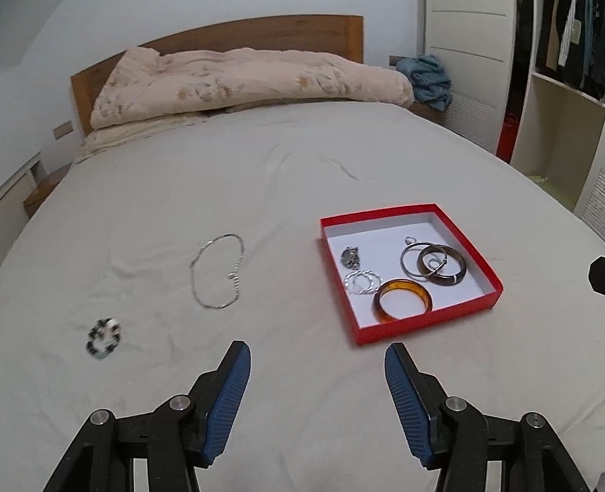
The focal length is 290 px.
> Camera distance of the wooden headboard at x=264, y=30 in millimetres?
1339 millimetres
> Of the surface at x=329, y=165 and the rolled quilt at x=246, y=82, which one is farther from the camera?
the rolled quilt at x=246, y=82
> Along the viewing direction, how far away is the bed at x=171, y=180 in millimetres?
704 millimetres
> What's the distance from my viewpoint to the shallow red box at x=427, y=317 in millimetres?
295 millimetres
